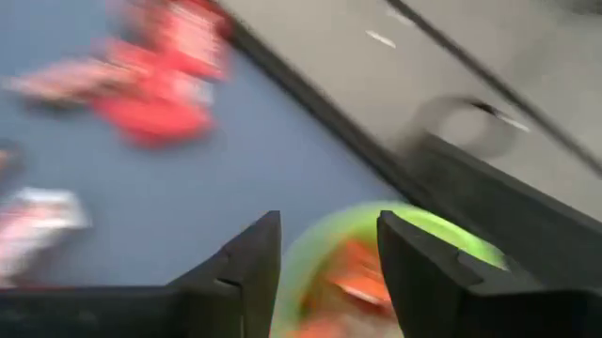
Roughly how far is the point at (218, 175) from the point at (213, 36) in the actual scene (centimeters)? 14.9
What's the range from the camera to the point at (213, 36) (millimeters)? 319
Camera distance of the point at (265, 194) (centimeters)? 29.5
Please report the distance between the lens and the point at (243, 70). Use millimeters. 332
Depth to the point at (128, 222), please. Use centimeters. 27.4
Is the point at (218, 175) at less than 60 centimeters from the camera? Yes
